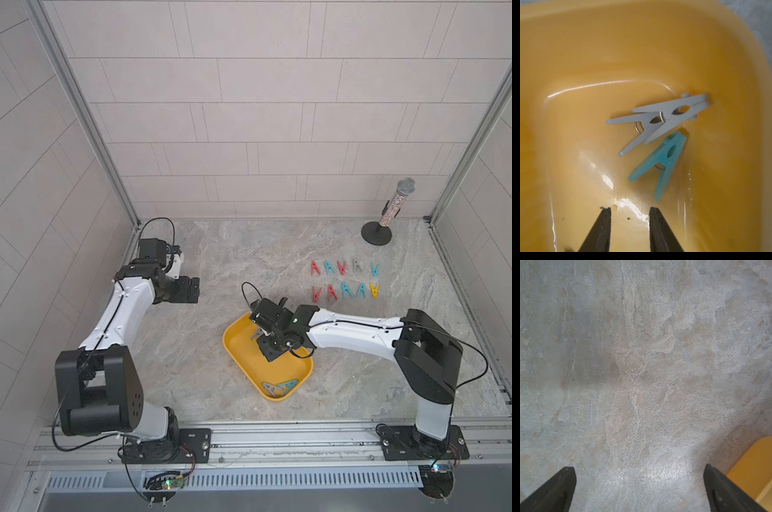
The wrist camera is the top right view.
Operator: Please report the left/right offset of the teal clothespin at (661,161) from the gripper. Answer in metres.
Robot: right 0.025 metres
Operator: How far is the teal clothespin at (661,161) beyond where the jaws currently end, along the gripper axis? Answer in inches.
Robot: approximately 1.3 inches
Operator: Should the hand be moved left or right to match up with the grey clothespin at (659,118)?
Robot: right
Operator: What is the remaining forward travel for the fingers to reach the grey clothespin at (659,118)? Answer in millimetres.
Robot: approximately 43 millimetres
